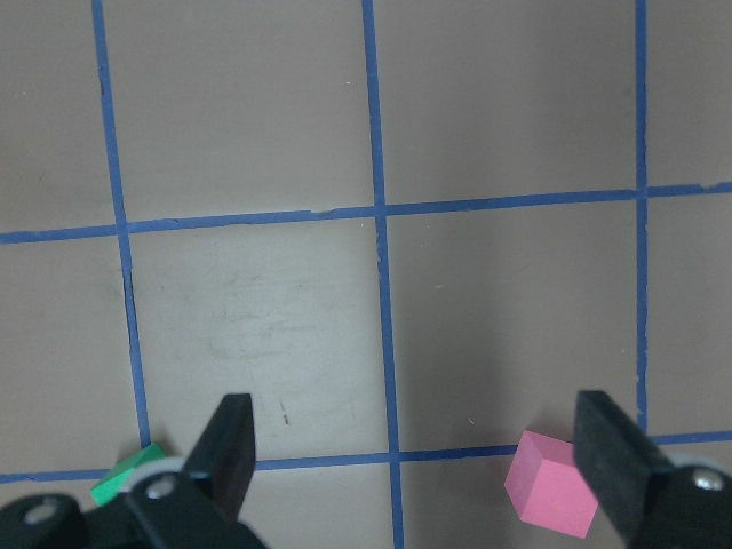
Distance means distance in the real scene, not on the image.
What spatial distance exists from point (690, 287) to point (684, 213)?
0.070 meters

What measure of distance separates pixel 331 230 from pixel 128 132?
0.663 feet

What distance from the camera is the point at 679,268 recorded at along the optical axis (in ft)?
1.629

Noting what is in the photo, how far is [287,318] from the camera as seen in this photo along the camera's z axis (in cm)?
50.1

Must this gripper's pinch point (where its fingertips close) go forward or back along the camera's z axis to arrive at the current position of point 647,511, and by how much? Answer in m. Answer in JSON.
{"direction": "back", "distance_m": 0.060}

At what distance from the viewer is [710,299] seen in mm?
500

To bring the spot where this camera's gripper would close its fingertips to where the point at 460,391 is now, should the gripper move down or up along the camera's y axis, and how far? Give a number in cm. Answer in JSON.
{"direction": "down", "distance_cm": 7.5}

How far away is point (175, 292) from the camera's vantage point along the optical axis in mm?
498

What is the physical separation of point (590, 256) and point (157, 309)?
40.6 centimetres

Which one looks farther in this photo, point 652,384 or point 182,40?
point 652,384

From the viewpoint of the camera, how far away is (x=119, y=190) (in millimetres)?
487

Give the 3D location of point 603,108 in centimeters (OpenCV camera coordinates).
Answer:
(20.5, -14.8, 48.0)

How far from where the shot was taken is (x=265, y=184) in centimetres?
48.7

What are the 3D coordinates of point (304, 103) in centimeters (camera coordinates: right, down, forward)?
(-6.3, -15.2, 47.9)

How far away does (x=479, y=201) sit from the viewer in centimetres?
48.9

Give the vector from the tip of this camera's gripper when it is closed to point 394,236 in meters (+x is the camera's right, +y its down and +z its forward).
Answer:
(0.006, -0.072, 0.333)

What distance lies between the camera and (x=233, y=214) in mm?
490

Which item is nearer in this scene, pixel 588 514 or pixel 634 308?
pixel 588 514

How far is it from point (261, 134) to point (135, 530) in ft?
1.415

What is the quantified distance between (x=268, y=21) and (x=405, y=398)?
366 mm

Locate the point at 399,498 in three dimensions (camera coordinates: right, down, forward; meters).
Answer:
(0.024, 0.220, 0.521)

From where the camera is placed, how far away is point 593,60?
0.475 meters

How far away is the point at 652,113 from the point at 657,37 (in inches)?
2.62

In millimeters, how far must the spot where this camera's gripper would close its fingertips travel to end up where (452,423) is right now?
375
